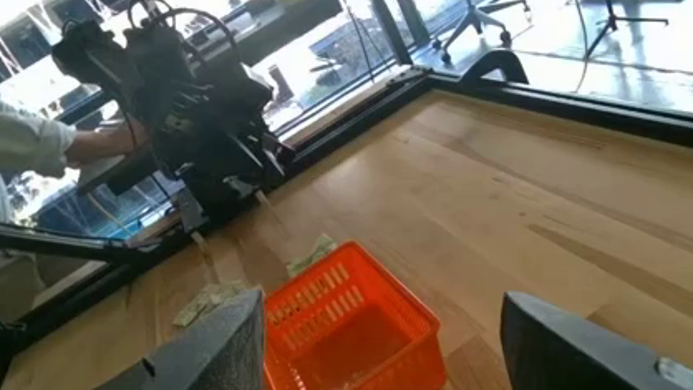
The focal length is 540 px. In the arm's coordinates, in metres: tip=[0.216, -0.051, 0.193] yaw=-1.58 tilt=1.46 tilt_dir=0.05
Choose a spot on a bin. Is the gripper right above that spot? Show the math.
Bin: pixel (378, 384)
Where the gripper would land: below the image
Error right in the image ≈ -0.067 m
Error up in the image ≈ 0.153 m
Image right, in the arm's axes = (cos(yaw), sin(yaw)) = (cos(-1.58), sin(-1.58)) = (-0.009, -1.000)
Image up, in the arm's axes = (-sin(yaw), cos(yaw)) = (1.000, -0.009)
Move = error right × image right + error up × image up = -0.067 × (-0.009, -1.000) + 0.153 × (1.000, -0.009) = (0.154, 0.066) m
New position = tip + move = (0.216, -0.051) + (0.154, 0.066) = (0.370, 0.015) m
Length of the move = √(0.154² + 0.066²) = 0.168 m
Lined up (within 0.02 m)? 0.168 ≥ 0.02, so no
